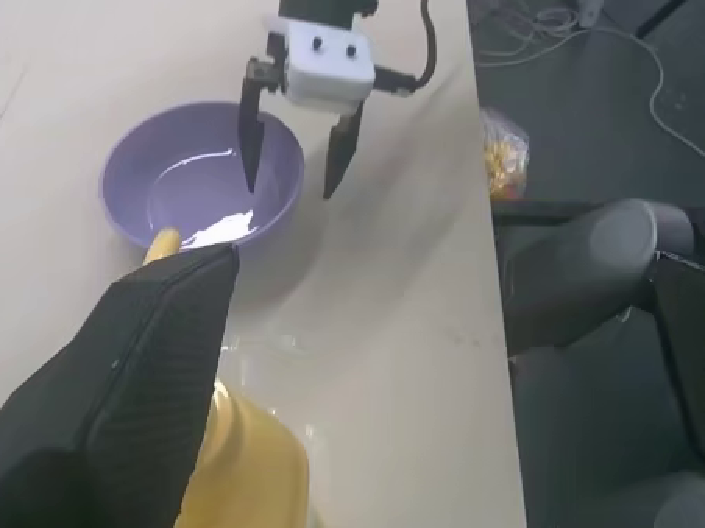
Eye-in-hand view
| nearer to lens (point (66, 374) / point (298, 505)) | Point (66, 374). |
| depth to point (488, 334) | 14.8 in. |
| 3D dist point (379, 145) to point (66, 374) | 16.3 in. |
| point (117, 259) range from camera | 16.6 in. |
